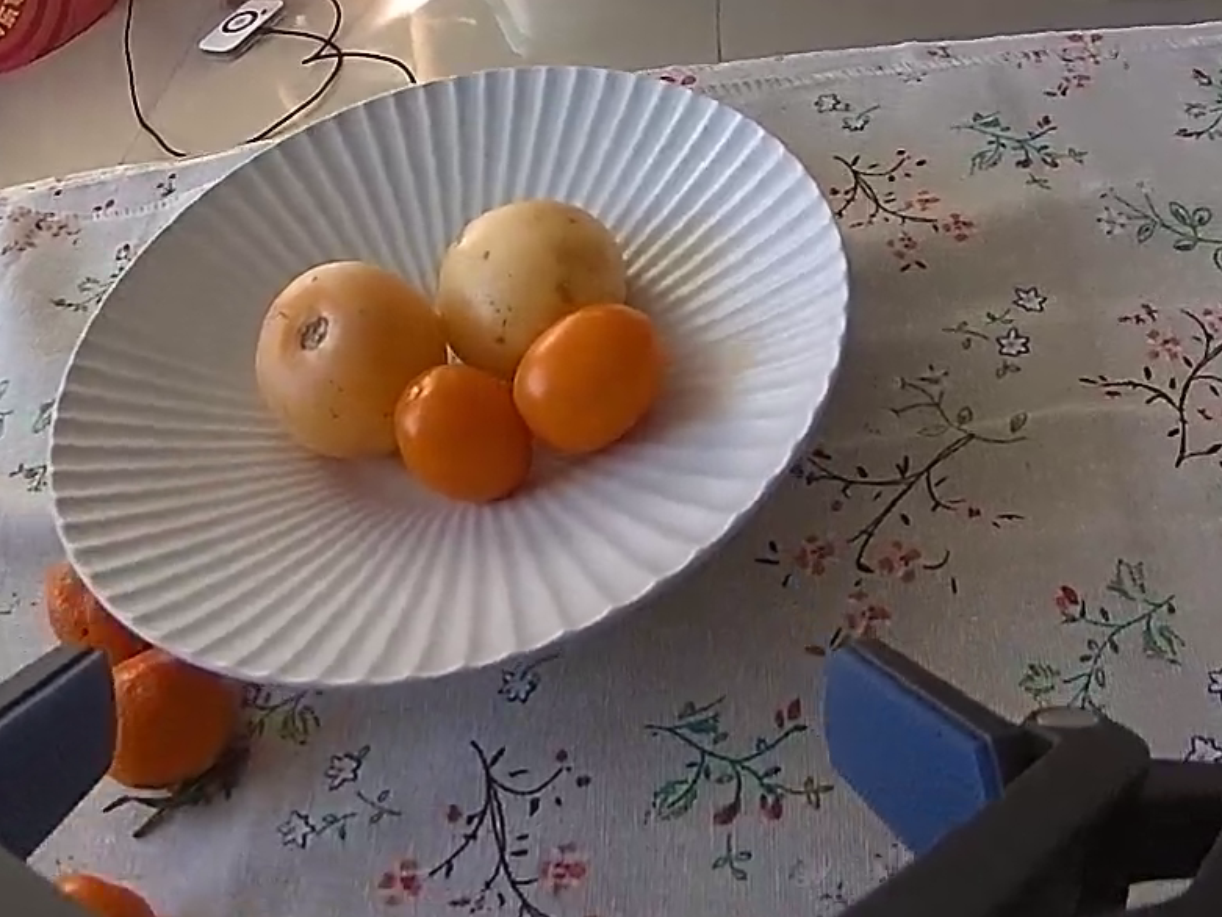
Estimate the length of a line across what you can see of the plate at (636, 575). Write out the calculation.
True size ~ 20.5 cm
Edges: (63, 543), (833, 218)
Size in pixels = sqrt((833 - 63)**2 + (543 - 218)**2) = 836 px
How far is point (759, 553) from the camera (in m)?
0.262
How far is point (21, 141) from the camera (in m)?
1.212
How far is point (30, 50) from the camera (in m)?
1.338
